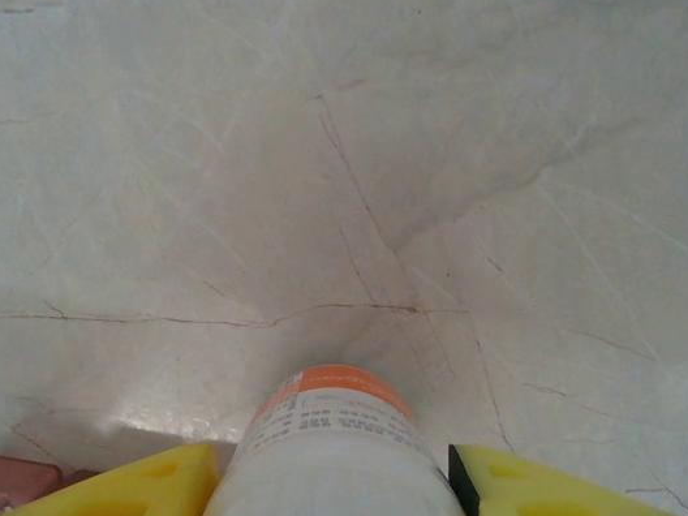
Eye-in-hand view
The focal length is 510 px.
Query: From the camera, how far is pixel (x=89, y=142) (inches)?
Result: 5.2 inches
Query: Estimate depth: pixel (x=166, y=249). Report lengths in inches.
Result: 5.3 inches
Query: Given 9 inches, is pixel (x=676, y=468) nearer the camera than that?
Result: yes
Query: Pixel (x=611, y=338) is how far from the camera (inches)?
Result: 5.2 inches
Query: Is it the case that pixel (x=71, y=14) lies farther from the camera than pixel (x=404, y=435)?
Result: yes
